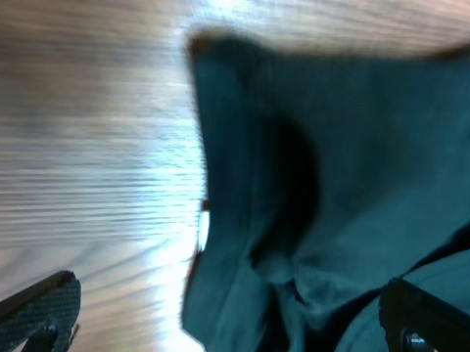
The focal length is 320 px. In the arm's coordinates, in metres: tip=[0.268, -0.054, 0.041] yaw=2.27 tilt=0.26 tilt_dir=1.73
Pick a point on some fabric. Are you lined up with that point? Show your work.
Fabric: at (373, 152)
Where the gripper would land: (201, 182)
Error right in the image ≈ 0.073 m
Error up in the image ≈ 0.014 m
Image right, in the arm's axes = (cos(yaw), sin(yaw)) = (cos(2.27), sin(2.27)) = (-0.644, 0.765)
Image up, in the arm's axes = (-sin(yaw), cos(yaw)) = (-0.765, -0.644)
Move = error right * image right + error up * image up = 0.073 * (-0.644, 0.765) + 0.014 * (-0.765, -0.644) = (-0.058, 0.047) m
Target = tip + move = (0.268, -0.054) + (-0.058, 0.047) = (0.210, -0.007) m
Length of the move = sqrt((-0.058)^2 + 0.047^2) = 0.075 m
Lined up (within 0.02 m)? 0.075 >= 0.02, so no
